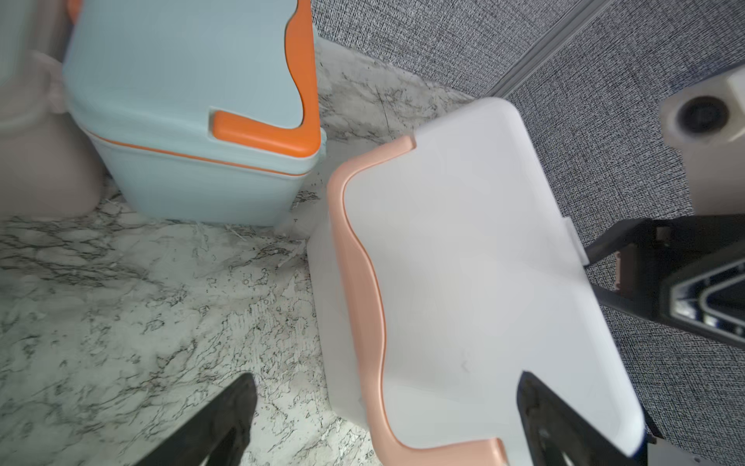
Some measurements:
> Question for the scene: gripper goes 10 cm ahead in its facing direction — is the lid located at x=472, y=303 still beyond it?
nope
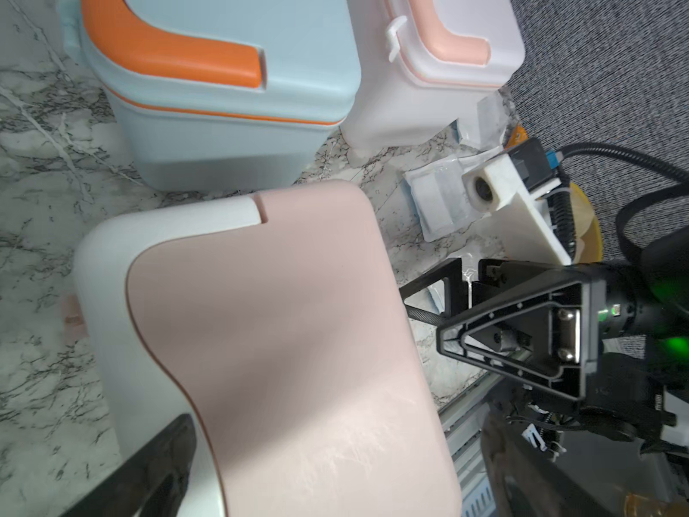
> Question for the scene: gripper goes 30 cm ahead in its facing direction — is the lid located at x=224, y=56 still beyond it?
nope
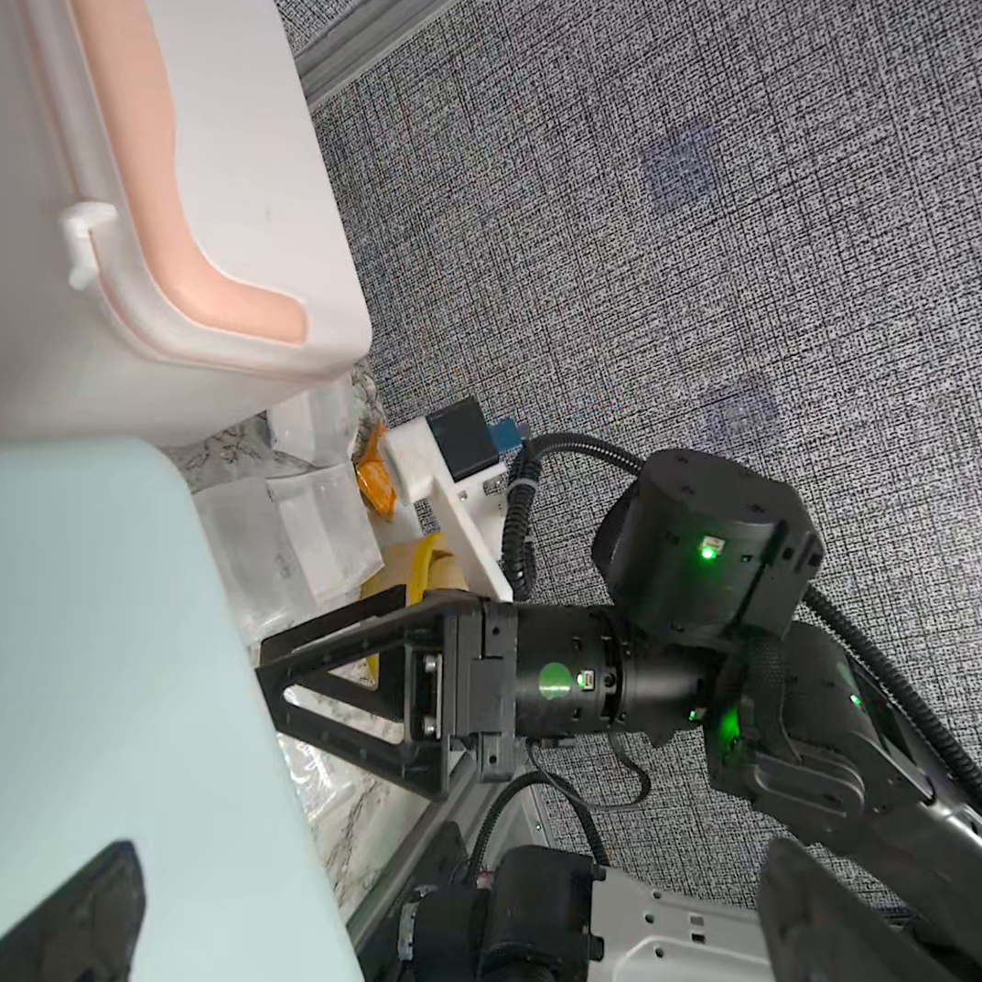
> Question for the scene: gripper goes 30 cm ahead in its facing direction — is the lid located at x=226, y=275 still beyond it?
nope
